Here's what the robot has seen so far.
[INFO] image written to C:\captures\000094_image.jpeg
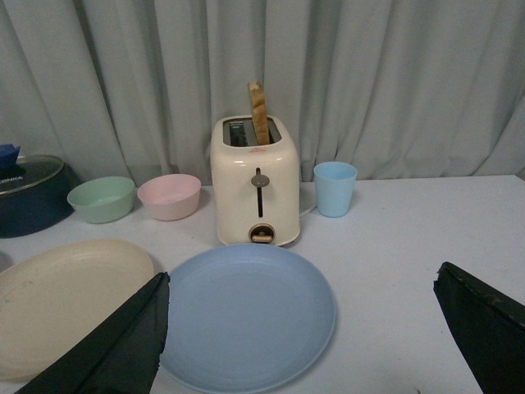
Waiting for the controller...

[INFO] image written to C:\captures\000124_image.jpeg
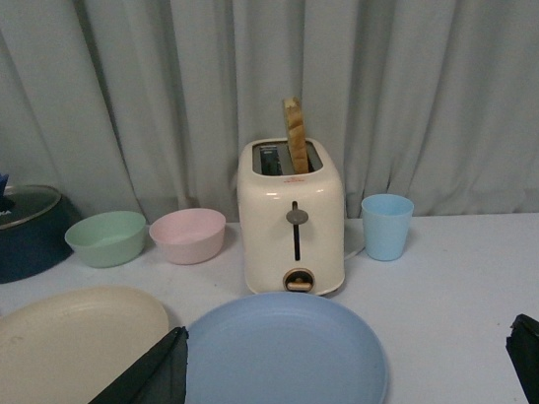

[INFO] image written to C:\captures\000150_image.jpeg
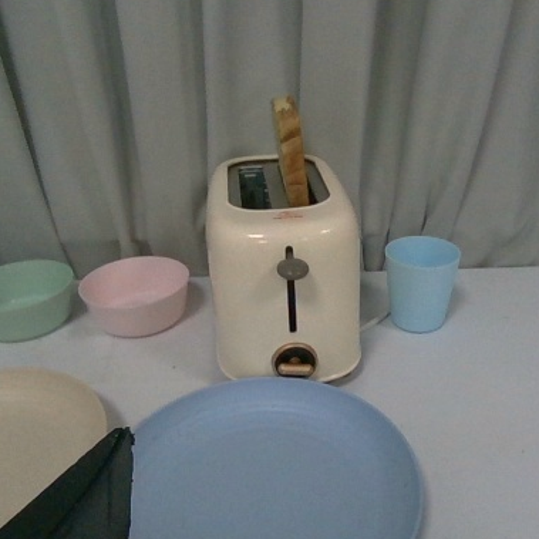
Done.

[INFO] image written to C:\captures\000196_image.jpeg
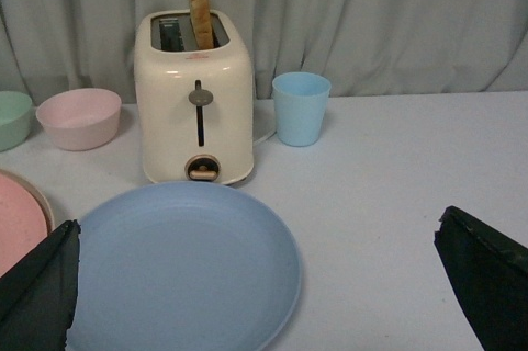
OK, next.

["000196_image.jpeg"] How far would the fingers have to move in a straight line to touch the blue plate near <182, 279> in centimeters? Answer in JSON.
{"estimate_cm": 33.1}

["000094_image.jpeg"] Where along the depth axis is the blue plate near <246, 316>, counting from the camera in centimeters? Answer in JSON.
{"estimate_cm": 40.8}

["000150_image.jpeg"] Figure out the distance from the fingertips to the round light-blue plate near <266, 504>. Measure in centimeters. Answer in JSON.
{"estimate_cm": 33.1}

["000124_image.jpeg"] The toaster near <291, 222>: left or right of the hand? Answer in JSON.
{"estimate": "left"}

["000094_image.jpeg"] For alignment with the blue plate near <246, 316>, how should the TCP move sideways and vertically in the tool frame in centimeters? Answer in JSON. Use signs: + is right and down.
{"right_cm": -2.9, "down_cm": 25.9}

